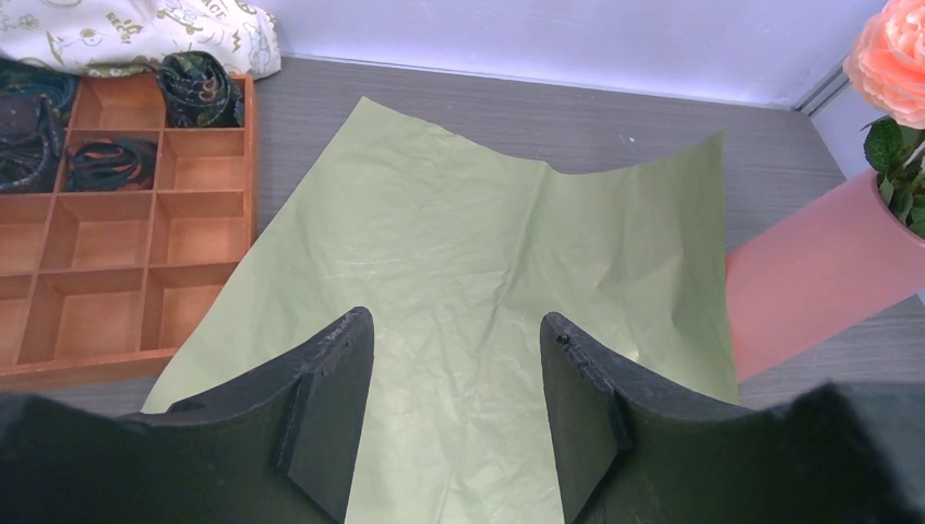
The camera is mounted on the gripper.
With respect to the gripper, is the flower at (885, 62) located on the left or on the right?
I'd say right.
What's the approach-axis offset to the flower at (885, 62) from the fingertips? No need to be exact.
I'd say 14 centimetres.
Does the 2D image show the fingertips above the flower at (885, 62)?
No.
